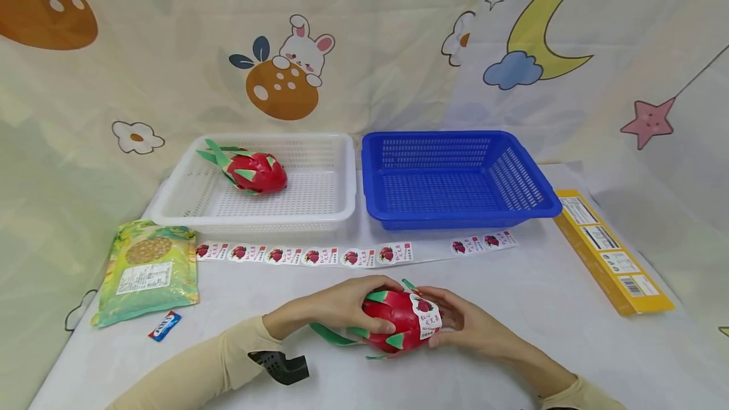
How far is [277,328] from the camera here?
0.327 m

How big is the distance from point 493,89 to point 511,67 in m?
0.050

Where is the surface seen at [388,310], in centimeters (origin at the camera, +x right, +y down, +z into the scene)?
(3.4, 16.0, 36.1)

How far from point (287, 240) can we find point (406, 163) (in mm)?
345

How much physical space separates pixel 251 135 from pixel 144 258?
0.335m

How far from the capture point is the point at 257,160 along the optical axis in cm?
54.6

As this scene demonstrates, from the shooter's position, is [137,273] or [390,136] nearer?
[137,273]

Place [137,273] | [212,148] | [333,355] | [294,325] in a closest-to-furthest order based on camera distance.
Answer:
[294,325]
[333,355]
[137,273]
[212,148]

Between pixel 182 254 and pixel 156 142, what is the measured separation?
0.279m

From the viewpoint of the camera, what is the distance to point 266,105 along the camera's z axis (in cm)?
53.4

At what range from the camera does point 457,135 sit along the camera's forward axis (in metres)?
0.621

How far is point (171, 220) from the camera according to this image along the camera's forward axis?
47.1cm

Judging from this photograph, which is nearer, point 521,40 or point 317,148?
point 521,40

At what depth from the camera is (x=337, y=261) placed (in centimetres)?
50.4

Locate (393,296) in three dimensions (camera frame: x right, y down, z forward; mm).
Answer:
(44, 144, 373)

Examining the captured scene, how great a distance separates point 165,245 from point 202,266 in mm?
78

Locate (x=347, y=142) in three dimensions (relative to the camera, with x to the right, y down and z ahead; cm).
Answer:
(-3.3, -15.1, 57.6)

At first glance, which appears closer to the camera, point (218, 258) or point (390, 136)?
point (218, 258)

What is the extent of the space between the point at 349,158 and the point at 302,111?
14.0cm

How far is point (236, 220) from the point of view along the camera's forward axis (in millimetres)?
534

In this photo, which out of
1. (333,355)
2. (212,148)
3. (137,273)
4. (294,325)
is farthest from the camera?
(212,148)

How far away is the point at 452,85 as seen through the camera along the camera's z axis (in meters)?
0.522

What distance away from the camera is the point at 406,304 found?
36.1 centimetres
